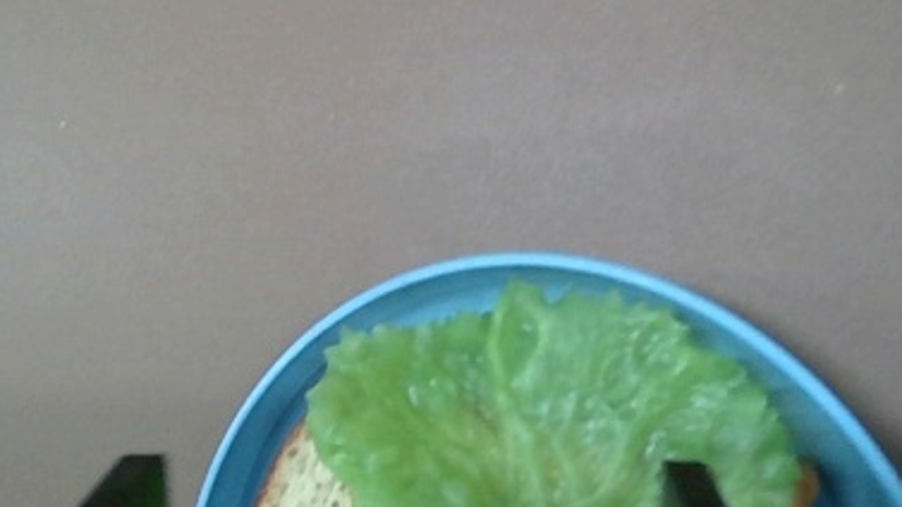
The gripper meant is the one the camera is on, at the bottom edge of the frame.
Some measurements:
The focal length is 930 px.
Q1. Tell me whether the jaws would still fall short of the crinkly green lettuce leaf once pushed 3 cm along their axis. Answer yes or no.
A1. yes

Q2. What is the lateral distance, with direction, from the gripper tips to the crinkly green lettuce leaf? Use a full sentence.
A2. Taken left-right from the claw, the crinkly green lettuce leaf is located 1.6 cm right.

